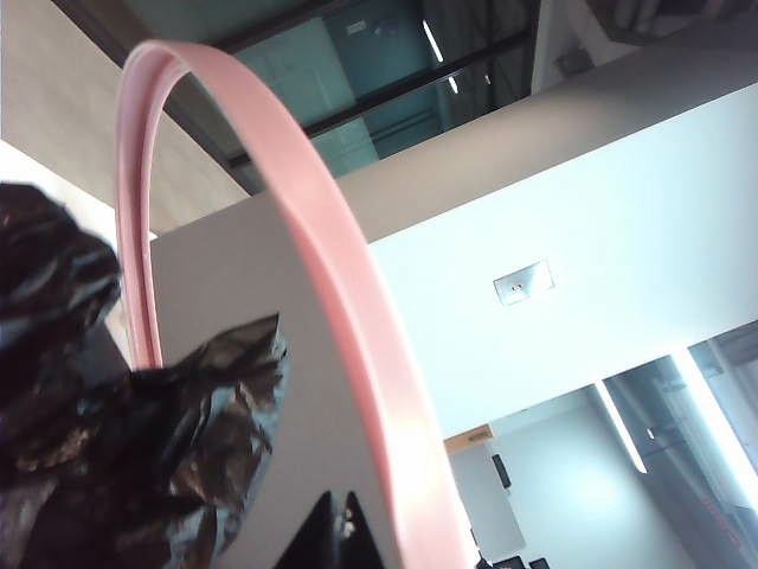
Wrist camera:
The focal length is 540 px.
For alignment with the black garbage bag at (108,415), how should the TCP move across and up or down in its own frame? Go 8.5 centimetres left and 5.1 centimetres down.
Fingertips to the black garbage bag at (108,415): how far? My estimate: 12.0 centimetres.
